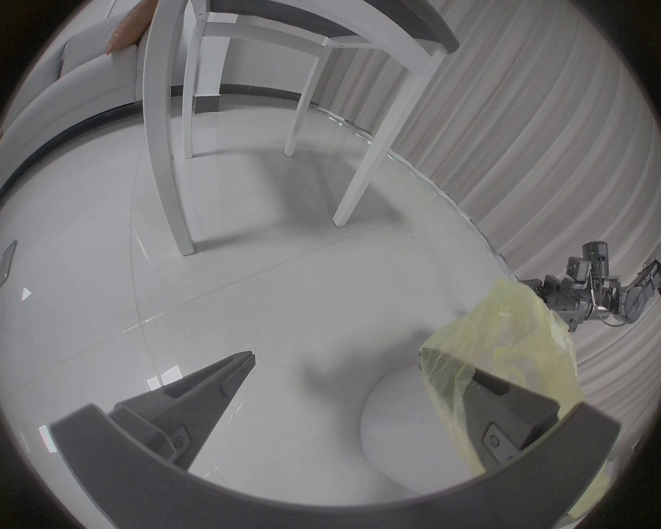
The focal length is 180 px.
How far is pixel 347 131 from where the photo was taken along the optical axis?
1.173 meters

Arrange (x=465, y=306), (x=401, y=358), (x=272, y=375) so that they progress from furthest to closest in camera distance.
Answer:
1. (x=465, y=306)
2. (x=401, y=358)
3. (x=272, y=375)

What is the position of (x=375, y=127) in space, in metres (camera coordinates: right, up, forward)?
(0.357, 1.137, 1.215)

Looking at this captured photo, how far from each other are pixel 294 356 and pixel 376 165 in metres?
0.368

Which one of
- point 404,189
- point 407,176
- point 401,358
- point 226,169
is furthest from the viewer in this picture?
point 407,176

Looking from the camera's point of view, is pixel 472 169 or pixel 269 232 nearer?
pixel 269 232

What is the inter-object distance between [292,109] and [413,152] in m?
1.006

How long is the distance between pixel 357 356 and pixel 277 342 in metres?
0.128

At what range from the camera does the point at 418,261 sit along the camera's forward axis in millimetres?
489

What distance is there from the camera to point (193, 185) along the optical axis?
337mm

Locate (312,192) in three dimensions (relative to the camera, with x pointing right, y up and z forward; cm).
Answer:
(-5.4, 21.1, 48.3)

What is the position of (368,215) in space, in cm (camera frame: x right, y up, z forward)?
(11.3, 15.4, 52.3)

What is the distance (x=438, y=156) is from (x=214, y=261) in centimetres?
141.2

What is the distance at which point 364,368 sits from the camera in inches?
10.42

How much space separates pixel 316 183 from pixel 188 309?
1.548 feet

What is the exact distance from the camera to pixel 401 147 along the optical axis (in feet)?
3.739

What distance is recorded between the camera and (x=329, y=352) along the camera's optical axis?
261 millimetres

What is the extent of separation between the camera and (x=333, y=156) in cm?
71.6

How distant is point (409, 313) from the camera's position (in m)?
0.364

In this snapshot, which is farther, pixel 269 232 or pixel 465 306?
pixel 465 306

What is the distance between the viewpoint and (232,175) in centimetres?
40.4

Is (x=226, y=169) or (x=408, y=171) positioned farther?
(x=408, y=171)

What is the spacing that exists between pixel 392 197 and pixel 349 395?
2.274 feet
